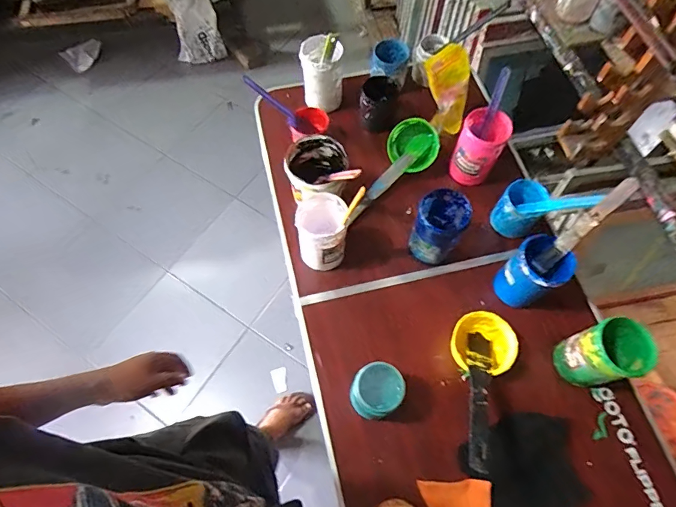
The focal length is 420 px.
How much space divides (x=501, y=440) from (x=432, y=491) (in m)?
0.152

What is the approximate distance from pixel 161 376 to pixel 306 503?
0.857m

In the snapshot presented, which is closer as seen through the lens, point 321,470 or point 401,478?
point 401,478

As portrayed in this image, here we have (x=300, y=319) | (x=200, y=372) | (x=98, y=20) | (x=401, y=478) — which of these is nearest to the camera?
(x=401, y=478)

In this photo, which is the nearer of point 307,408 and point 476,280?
point 476,280

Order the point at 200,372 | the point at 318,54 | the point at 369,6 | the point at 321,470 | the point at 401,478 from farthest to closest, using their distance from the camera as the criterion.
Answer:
the point at 369,6, the point at 200,372, the point at 321,470, the point at 318,54, the point at 401,478

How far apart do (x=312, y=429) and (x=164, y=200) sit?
3.501 ft

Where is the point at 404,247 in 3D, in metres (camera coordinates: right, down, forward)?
(0.142, -0.012, 0.909)

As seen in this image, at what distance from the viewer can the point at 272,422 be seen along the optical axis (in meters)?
1.332

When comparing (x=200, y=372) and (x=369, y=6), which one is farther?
(x=369, y=6)

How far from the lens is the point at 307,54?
38.39 inches

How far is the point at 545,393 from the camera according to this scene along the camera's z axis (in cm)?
79.4

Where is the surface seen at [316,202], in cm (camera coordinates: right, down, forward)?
(-3.9, -9.5, 79.1)

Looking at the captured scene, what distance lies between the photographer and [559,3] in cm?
108.1

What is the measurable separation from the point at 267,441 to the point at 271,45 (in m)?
1.933

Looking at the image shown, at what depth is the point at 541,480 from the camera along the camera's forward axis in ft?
2.344

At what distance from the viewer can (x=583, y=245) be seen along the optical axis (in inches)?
42.26

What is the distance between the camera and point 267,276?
5.590 feet

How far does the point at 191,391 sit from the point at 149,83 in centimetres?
133.0

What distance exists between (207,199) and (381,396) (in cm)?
133.7

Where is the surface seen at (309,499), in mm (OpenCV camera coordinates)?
(-86, 728, 1254)

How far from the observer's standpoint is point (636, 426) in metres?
0.758

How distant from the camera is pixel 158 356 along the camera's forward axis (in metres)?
0.626
